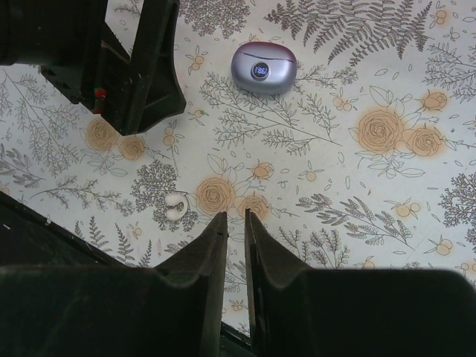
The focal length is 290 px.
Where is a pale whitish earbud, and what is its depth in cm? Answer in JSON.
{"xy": [174, 200], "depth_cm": 29.6}
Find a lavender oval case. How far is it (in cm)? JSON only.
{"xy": [263, 66], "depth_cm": 27.0}
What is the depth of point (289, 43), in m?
0.296
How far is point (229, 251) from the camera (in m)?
0.293
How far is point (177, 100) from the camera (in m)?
0.260
